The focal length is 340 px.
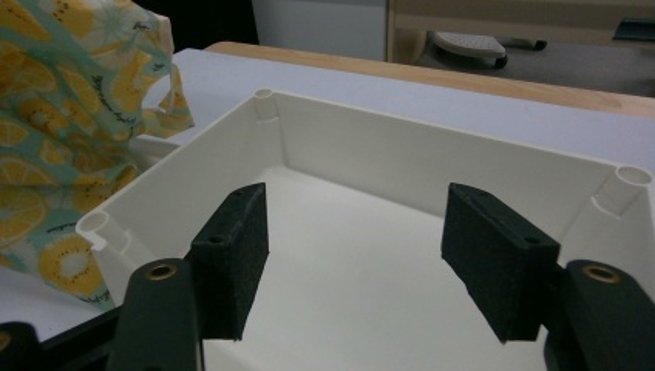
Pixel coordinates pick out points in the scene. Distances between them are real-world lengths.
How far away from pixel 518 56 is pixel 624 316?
85.04 inches

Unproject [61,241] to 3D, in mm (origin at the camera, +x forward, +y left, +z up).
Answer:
(220, 176, -38)

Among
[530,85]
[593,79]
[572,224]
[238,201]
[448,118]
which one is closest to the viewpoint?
[238,201]

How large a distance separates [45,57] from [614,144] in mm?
480

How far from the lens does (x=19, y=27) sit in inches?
7.21

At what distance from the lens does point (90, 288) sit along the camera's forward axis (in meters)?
0.235

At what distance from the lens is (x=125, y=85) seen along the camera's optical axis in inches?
8.67

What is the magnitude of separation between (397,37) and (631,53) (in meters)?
1.279

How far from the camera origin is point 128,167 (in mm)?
265

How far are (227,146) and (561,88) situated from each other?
0.449 m

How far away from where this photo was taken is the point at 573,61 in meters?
1.735

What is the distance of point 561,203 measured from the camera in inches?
9.03

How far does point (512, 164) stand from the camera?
0.766 ft

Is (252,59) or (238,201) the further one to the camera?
(252,59)

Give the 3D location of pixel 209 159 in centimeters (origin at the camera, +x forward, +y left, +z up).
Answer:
(27.6, 9.7, 2.1)

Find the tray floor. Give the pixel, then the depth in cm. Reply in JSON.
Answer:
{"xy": [348, 279], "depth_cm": 24.7}

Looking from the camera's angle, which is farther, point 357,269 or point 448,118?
point 448,118

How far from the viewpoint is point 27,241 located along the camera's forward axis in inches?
8.65
